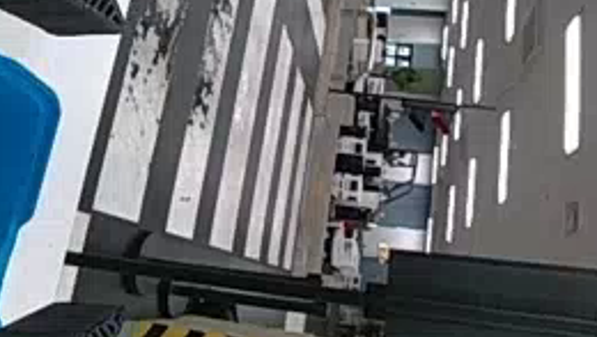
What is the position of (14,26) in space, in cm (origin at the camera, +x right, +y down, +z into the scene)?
(-28.5, -14.3, 50.0)

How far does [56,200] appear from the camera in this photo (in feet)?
1.953

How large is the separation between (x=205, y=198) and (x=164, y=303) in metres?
0.750

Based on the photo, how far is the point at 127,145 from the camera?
2.204 m

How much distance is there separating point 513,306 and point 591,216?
2769 millimetres

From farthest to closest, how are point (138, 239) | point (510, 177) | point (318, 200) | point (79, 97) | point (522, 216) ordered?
point (318, 200) > point (510, 177) > point (522, 216) > point (138, 239) > point (79, 97)

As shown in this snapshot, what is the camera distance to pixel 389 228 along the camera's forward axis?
9.128 metres

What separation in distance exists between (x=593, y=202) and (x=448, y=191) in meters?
4.884

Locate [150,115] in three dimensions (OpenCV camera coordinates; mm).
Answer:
(-704, -252, 2382)

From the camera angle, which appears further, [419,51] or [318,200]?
[419,51]

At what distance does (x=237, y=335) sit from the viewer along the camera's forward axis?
7.947ft

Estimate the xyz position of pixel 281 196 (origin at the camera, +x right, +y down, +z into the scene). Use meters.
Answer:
(-0.189, 0.305, 5.555)

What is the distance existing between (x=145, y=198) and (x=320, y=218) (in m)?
5.245

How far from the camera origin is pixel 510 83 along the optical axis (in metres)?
6.690

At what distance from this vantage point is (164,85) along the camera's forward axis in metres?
2.491

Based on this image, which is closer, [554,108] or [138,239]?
[138,239]

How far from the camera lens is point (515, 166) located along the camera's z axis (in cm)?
621.5

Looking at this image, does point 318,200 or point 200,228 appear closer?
point 200,228

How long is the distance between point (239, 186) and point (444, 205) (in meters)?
5.675

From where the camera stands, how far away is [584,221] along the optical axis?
3.933 metres

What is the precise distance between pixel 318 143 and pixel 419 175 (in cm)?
248.8

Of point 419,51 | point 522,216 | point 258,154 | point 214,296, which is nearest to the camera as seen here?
point 214,296

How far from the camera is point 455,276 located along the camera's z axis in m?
1.630
